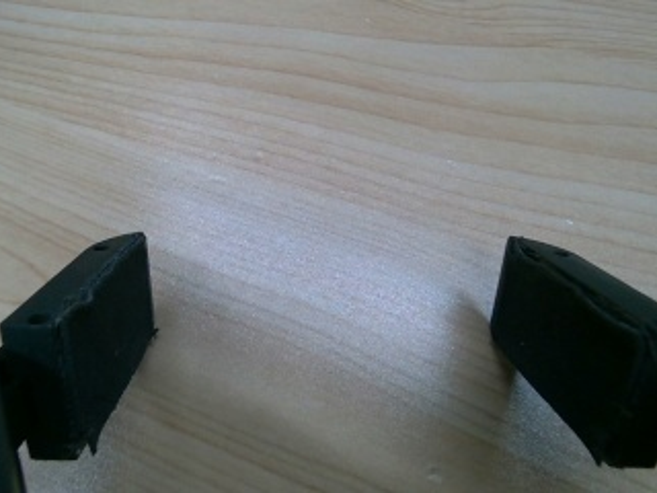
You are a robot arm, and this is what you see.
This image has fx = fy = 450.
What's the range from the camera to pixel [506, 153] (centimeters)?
around 13.0 centimeters
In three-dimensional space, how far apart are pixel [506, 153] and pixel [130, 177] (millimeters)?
around 104 millimeters
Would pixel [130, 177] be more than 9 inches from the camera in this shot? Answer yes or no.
no
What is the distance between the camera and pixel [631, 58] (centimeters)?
around 15.2 centimeters
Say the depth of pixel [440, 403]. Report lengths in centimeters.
around 9.7 centimeters
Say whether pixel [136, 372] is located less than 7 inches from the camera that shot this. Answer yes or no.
yes
